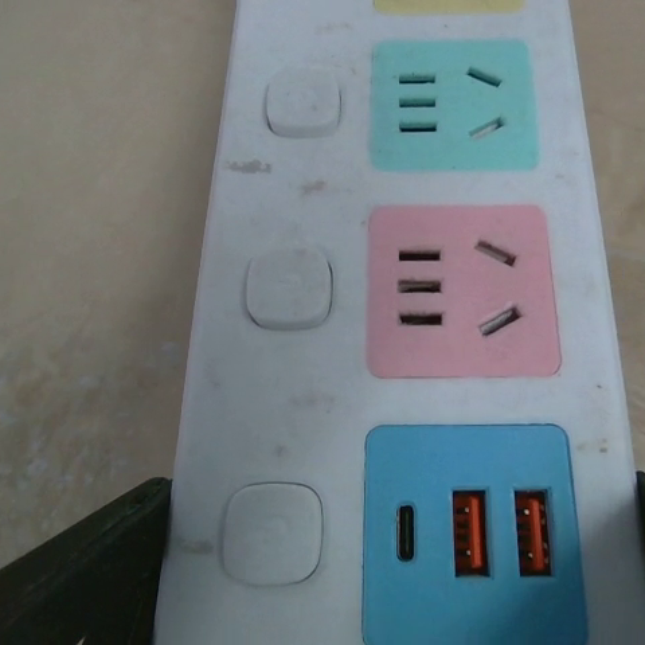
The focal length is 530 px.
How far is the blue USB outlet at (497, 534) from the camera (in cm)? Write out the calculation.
Real size: about 3.3 cm
Endpoints: (364, 534), (578, 534)
Size in pixels = 578 - 364 = 214 px
Distance = focal length * real size / size in pixels = 530 * 3.3 / 214 = 8.2 cm
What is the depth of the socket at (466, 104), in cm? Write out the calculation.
Real size: about 3.3 cm
Endpoints: (372, 104), (534, 104)
Size in pixels = 534 - 372 = 162 px
Distance = focal length * real size / size in pixels = 530 * 3.3 / 162 = 10.8 cm
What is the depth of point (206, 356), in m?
0.092
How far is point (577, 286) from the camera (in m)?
0.095
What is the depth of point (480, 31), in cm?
11.3
